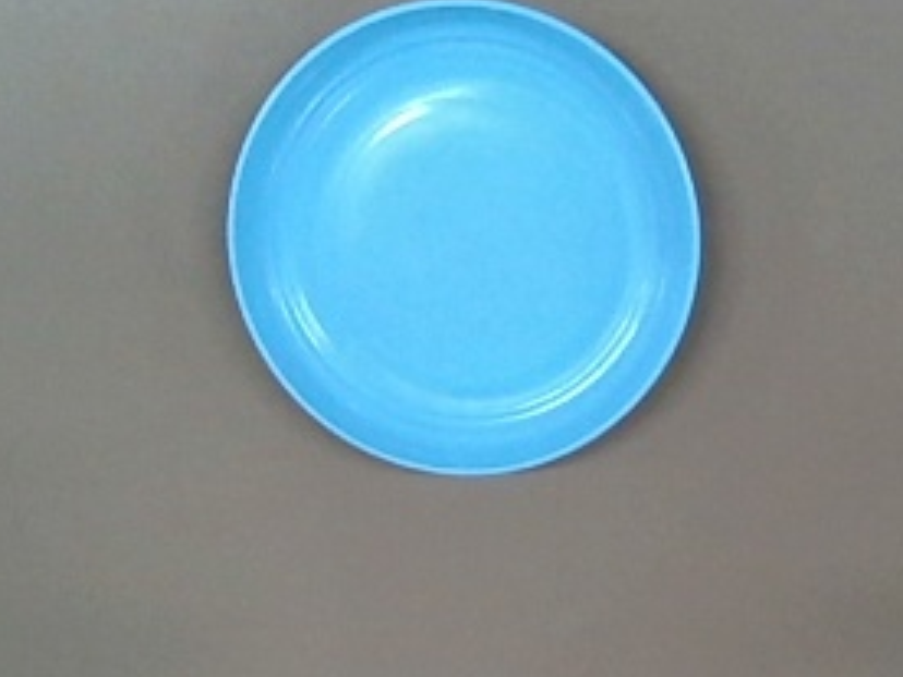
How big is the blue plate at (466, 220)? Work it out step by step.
Real size ≈ 19.7 cm
Edge pixels: (464, 1), (464, 472)
Size in pixels = 472 - 1 = 471 px
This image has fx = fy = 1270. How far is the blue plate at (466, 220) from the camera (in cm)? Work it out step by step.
Distance = focal length × real size / size in pixels = 1270 × 19.7 / 471 = 53.1 cm
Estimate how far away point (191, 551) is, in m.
0.60
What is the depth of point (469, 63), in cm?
52.4
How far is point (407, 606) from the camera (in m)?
0.60
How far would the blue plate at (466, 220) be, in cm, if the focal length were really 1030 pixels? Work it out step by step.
Distance = focal length × real size / size in pixels = 1030 × 19.7 / 471 = 43.1 cm
